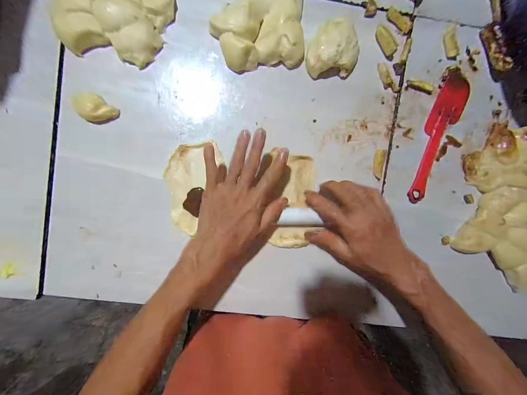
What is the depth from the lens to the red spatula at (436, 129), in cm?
35.4
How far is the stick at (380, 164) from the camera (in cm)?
35.5
